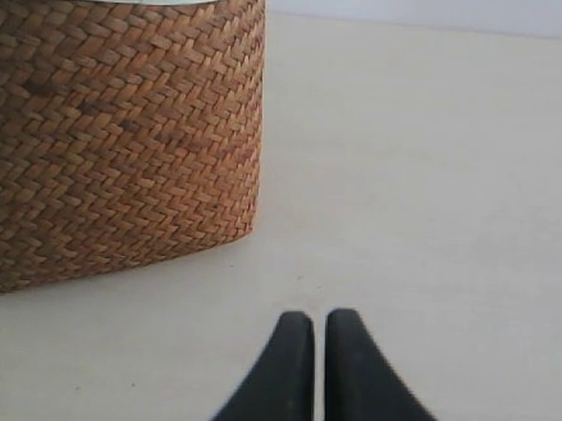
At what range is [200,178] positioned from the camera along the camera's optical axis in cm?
32.1

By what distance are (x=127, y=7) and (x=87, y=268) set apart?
0.491 feet

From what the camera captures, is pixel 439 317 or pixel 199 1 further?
pixel 439 317

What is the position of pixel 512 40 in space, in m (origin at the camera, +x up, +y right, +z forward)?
(0.173, 0.235, 0.622)

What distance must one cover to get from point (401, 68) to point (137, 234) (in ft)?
1.08

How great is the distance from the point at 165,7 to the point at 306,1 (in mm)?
418

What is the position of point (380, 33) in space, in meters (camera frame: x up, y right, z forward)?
(0.177, 0.100, 0.620)

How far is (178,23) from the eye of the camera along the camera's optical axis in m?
0.26

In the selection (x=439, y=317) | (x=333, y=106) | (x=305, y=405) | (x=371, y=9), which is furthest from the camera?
(x=371, y=9)

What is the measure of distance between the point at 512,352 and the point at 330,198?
0.15m

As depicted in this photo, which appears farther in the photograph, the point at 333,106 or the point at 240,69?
the point at 333,106

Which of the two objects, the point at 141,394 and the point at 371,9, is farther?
the point at 371,9

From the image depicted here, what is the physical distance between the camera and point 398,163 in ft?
1.48

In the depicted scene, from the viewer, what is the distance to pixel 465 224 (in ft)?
1.31

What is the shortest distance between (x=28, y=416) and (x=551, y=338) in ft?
0.84

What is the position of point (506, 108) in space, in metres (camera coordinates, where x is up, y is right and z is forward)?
(0.086, 0.189, 0.518)

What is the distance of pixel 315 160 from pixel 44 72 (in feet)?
0.76

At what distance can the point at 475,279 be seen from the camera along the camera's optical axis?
0.36 meters

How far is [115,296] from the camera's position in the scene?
344 millimetres

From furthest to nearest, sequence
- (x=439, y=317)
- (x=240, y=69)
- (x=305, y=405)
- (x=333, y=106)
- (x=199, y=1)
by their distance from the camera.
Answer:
1. (x=333, y=106)
2. (x=439, y=317)
3. (x=240, y=69)
4. (x=199, y=1)
5. (x=305, y=405)

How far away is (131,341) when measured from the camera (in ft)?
1.06

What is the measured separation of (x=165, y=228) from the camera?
0.33 meters

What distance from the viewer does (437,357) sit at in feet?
1.05
